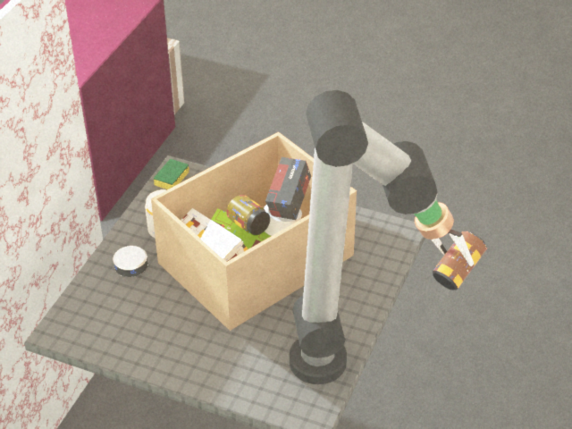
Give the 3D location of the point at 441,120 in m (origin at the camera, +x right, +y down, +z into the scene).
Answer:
(0.657, -0.397, 4.824)

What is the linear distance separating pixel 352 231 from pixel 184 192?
16.99 inches

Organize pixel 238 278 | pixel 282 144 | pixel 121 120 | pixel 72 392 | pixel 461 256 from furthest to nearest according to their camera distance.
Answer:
pixel 121 120 > pixel 72 392 > pixel 282 144 > pixel 238 278 > pixel 461 256

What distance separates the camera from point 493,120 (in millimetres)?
4821

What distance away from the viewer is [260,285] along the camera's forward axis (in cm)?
273.5

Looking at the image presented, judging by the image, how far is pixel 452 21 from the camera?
5.378 m

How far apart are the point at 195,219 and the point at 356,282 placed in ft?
1.416

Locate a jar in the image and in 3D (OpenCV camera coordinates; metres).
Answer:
(248, 214), at (-0.089, 0.001, 2.763)

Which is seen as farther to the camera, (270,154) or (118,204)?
(118,204)

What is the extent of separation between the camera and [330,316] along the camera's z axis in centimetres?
252.0

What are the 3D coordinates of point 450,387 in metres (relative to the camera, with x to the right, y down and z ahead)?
(0.543, 0.570, 3.775)

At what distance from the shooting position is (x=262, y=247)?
8.714 ft

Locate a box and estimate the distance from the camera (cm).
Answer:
[288,188], 276.9 cm

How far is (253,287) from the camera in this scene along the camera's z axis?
271.9 cm

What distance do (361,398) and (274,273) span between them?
1.131 m

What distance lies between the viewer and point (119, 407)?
3726mm

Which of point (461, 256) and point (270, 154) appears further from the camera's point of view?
point (270, 154)

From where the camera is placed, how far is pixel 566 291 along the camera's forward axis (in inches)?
161.00

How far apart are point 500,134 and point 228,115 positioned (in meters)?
1.144
